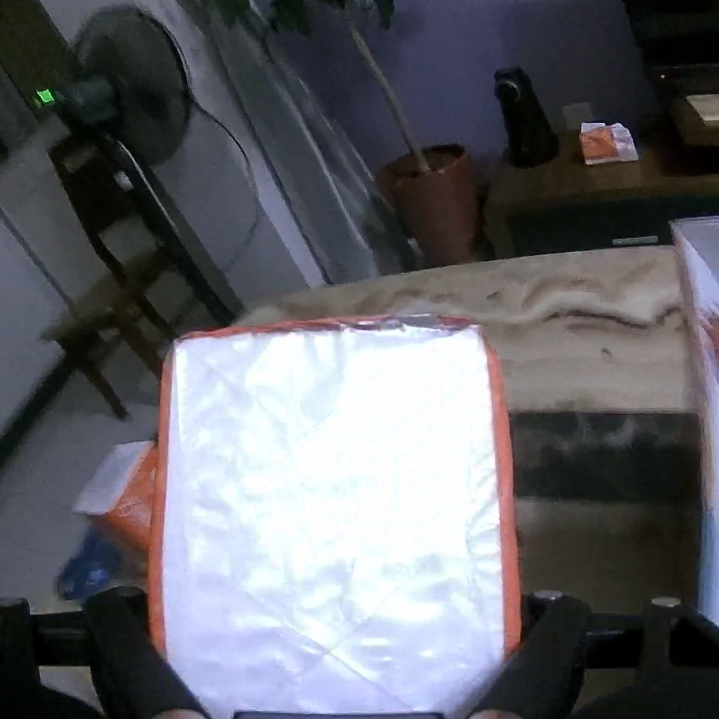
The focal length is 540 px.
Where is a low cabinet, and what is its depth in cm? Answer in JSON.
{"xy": [700, 192], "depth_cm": 89.6}
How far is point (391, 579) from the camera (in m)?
0.09
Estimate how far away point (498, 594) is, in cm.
8.7
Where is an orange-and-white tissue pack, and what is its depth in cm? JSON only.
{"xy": [332, 517], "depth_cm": 9.1}
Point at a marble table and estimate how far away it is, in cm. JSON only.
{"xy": [592, 373], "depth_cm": 52.4}
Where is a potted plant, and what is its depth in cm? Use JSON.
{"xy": [436, 199], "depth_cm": 123.8}
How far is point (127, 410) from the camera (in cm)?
190.8
